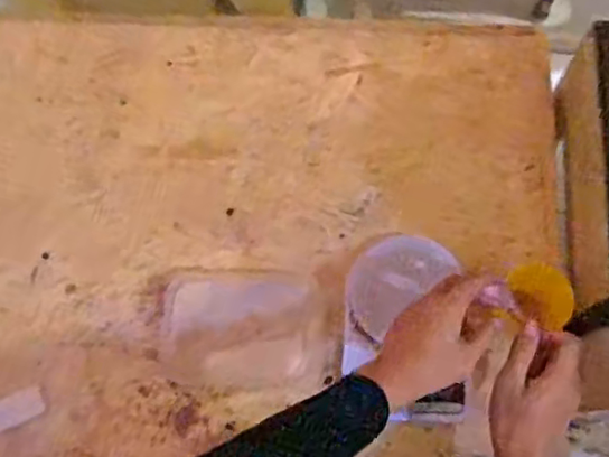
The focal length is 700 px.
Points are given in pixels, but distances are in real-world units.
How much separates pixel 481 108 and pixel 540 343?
0.363 metres

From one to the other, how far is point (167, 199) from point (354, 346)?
0.933 feet

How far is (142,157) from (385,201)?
11.86 inches

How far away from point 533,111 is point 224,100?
38.3 cm

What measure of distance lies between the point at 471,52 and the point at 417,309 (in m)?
0.409

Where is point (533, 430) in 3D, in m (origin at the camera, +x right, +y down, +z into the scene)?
(0.191, 0.168, 0.572)

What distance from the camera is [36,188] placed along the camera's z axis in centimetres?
85.8

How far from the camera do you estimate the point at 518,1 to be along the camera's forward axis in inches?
62.47

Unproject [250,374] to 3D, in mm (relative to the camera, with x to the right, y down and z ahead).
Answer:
(-59, 159, 764)

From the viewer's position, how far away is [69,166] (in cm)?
86.6

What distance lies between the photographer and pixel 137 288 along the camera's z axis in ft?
2.668

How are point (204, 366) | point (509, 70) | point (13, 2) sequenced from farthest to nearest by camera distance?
point (13, 2)
point (509, 70)
point (204, 366)

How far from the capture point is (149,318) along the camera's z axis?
0.799 metres

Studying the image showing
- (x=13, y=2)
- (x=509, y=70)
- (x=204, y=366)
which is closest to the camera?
(x=204, y=366)

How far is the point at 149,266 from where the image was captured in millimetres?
821

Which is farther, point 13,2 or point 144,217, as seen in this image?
point 13,2

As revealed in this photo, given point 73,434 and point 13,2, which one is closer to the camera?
point 73,434

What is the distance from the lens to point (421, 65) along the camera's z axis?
0.863m

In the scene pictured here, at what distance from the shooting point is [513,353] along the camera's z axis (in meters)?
0.593

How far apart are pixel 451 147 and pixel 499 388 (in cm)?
34.6

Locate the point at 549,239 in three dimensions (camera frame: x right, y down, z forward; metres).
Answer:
(0.284, 0.012, 0.796)

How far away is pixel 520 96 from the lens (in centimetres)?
84.6

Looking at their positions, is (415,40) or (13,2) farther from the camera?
(13,2)
